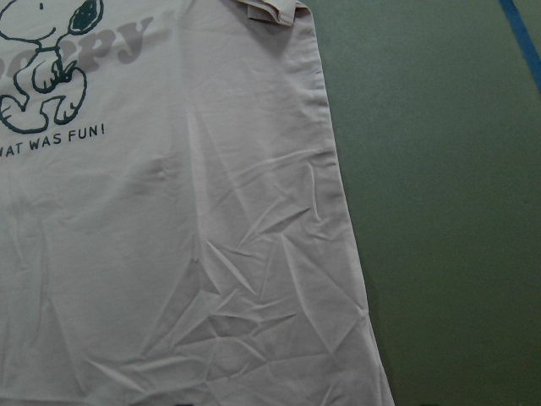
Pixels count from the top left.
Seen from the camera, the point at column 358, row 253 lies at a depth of 26.9 centimetres.
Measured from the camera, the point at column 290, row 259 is 27.5 centimetres away.
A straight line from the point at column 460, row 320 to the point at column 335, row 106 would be 17.4 centimetres long.
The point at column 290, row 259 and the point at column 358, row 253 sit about 4.7 centimetres from each other.
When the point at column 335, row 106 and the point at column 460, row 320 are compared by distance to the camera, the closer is the point at column 460, row 320.
